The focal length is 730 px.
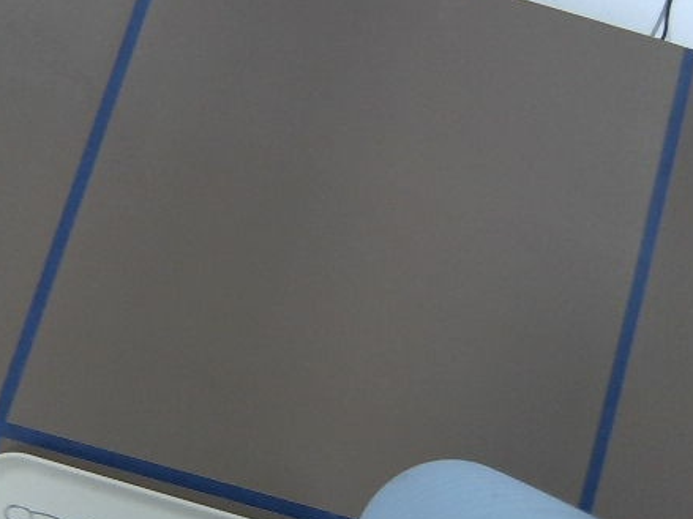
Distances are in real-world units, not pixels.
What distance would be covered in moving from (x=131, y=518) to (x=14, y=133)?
0.917ft

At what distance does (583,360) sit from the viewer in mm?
524

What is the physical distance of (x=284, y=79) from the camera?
0.535 meters

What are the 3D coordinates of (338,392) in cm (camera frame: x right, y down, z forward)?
(-0.6, 9.2, 50.4)

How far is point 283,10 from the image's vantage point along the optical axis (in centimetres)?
54.3

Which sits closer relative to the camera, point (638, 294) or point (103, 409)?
point (103, 409)

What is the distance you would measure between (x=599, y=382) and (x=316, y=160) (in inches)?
10.02

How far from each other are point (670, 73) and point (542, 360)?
0.237 metres

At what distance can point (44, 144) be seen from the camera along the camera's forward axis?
511 mm

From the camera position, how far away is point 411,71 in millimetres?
545

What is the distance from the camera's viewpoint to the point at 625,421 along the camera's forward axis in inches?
20.46

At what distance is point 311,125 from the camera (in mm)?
532

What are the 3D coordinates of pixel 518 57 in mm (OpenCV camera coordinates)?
(126, -149, 553)

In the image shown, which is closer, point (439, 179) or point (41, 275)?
point (41, 275)

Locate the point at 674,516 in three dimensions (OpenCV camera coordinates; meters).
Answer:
(0.228, 0.179, 0.512)

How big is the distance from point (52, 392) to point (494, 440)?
30.5cm

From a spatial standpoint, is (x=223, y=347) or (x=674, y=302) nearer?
(x=223, y=347)

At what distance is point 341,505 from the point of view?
49.2 centimetres

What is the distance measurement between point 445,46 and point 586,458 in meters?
0.312

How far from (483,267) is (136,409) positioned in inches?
10.31

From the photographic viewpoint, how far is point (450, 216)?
0.531 metres
